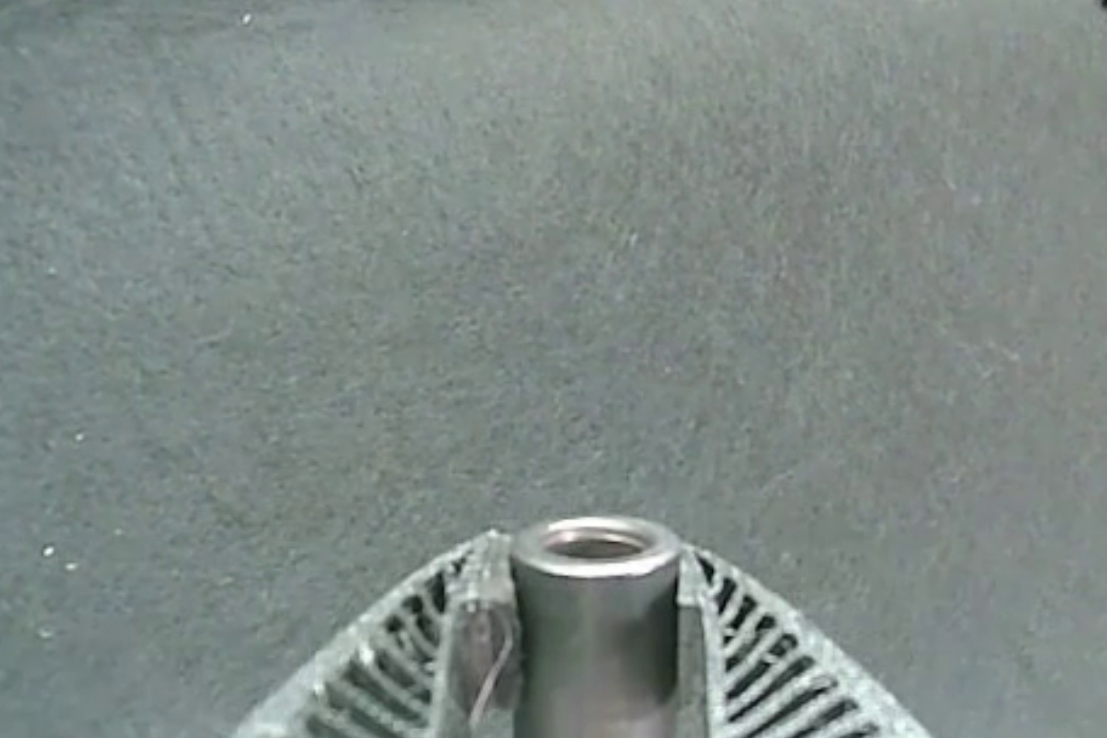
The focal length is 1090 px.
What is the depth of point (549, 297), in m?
0.244
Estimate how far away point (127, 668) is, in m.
0.175
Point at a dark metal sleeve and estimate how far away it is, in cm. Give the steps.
Pixel: (598, 685)
Edge pixels: (518, 694), (676, 694)
Size in the image = 676 - 518 = 158 px
Actual size ≈ 1.8 cm
Depth = focal length * actual size / size in the image = 1090 * 1.8 / 158 = 12.4 cm
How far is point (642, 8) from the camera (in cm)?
29.7
